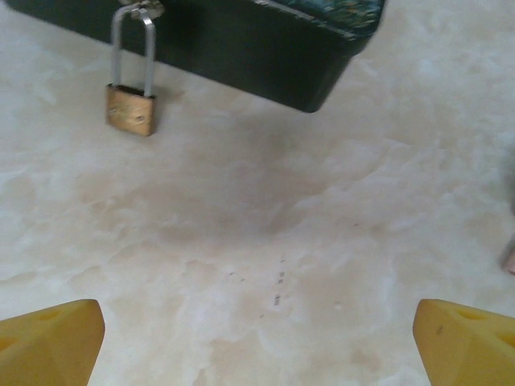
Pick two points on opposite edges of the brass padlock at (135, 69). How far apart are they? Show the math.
Physical size ≈ 2.6 cm
Endpoints: (111, 69), (153, 69)
Size in pixels = 153 − 111 = 42 px
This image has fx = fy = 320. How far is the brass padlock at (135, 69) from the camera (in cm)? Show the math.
Depth = focal length × physical size ÷ size in pixels = 320 × 2.6 ÷ 42 = 19.8 cm
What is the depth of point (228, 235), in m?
0.206
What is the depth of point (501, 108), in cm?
24.9
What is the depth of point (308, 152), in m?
0.224
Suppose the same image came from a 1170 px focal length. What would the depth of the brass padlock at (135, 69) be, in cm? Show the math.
Depth = focal length × physical size ÷ size in pixels = 1170 × 2.6 ÷ 42 = 72.4 cm
